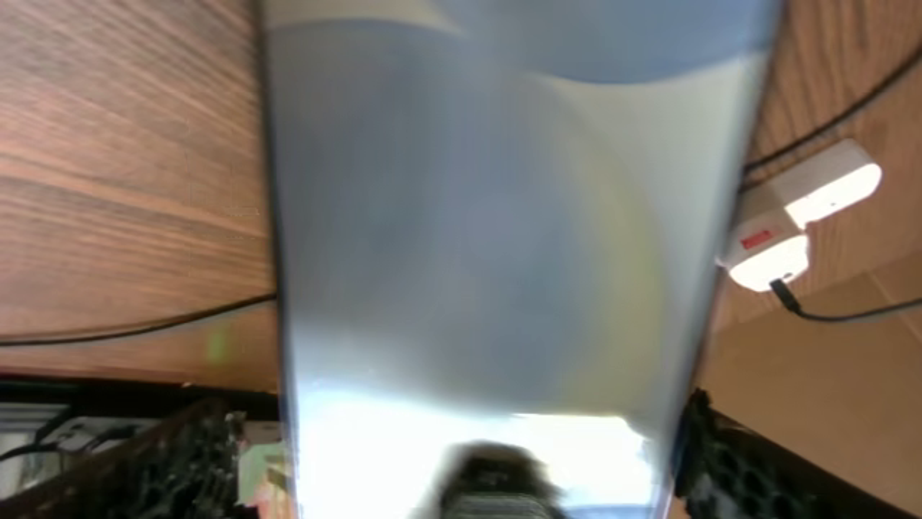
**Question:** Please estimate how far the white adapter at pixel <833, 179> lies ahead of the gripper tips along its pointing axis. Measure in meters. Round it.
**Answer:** ~0.22 meters

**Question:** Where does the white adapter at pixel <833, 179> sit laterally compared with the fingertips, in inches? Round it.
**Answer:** 9 inches right

